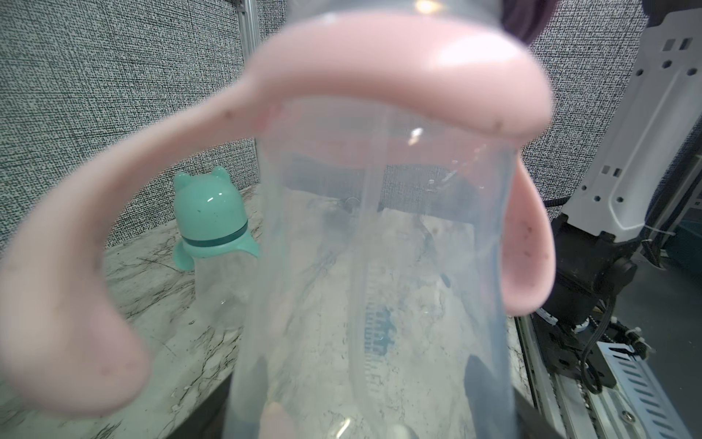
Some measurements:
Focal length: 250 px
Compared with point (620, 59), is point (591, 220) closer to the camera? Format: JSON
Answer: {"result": true}
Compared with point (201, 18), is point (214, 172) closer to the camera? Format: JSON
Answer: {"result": true}
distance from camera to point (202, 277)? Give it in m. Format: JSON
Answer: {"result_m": 0.28}
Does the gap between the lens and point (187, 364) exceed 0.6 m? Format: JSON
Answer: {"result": false}
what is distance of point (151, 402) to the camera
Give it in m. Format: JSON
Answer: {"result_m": 0.24}
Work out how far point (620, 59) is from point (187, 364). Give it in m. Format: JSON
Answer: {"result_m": 0.83}
